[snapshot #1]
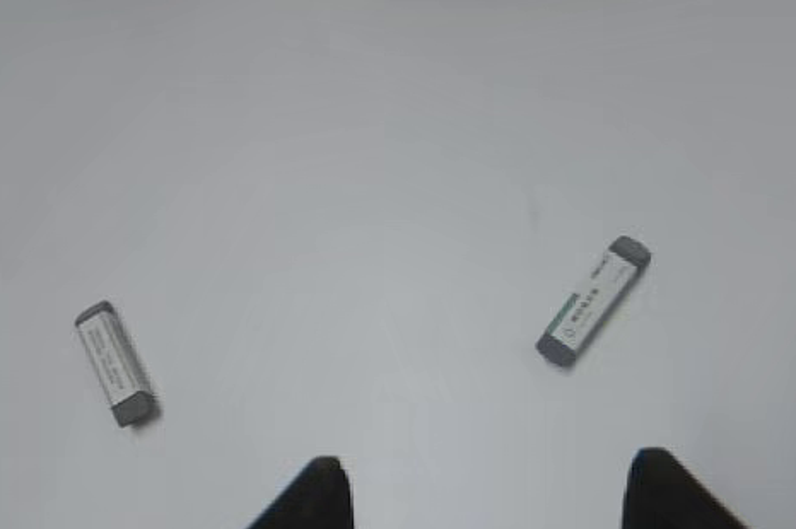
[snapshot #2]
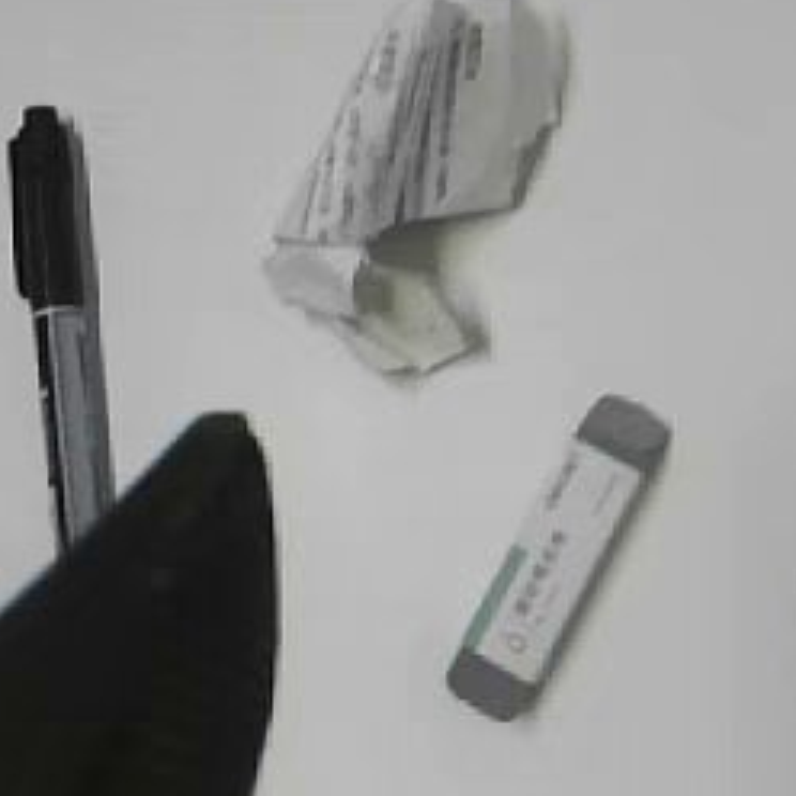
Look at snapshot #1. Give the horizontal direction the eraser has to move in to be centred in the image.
left
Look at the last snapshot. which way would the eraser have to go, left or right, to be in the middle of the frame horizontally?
left
